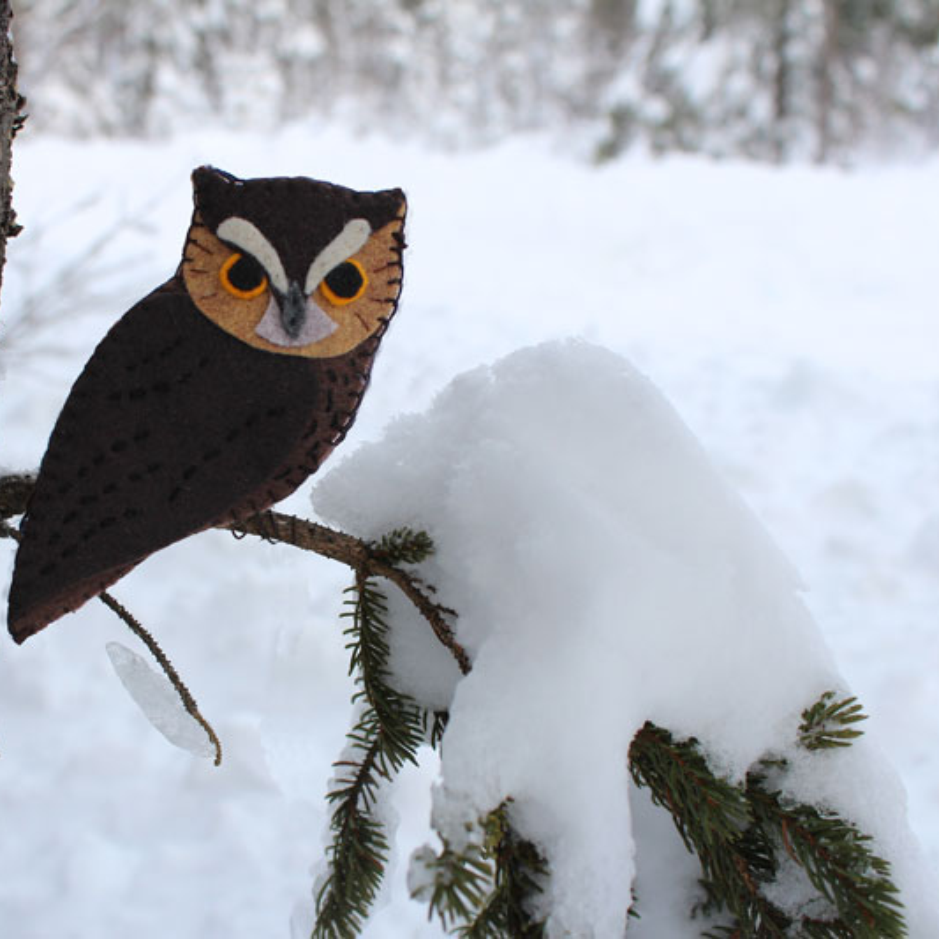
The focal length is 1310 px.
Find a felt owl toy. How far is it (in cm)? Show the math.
Pixel: (214, 383)
Endpoints: (9, 629), (390, 189)
Apparent size = sqrt((390 - 9)^2 + (629 - 189)^2) = 582 px
Physical size ≈ 14.0 cm
Depth = focal length * physical size / apparent size = 1310 * 14.0 / 582 = 31.5 cm
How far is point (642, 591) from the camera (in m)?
0.30
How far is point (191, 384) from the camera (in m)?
0.32
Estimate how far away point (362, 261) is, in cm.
32.0
